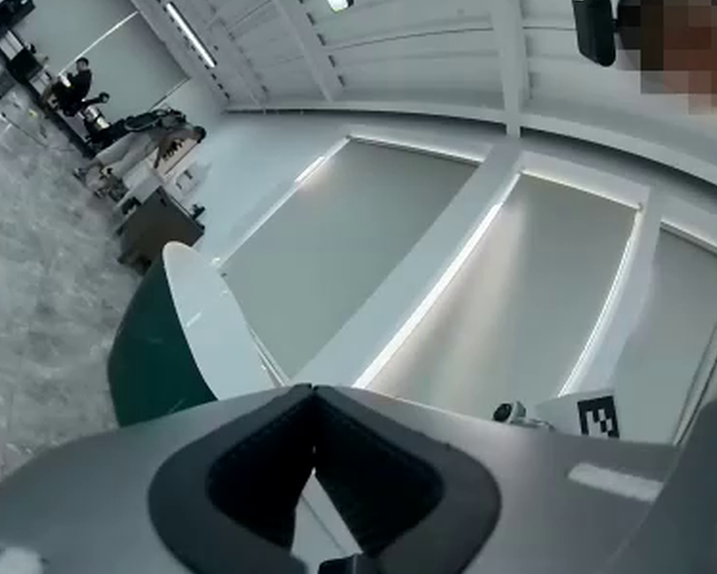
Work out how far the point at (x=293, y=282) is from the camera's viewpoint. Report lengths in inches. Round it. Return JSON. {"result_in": 83}
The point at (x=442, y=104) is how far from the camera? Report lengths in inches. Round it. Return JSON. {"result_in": 79}
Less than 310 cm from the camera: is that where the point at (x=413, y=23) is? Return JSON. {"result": true}
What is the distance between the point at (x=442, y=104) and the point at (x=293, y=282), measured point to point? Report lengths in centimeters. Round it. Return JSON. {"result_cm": 182}
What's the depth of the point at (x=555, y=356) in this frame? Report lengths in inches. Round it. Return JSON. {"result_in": 52}
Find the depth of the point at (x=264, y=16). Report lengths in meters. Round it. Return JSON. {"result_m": 2.34}
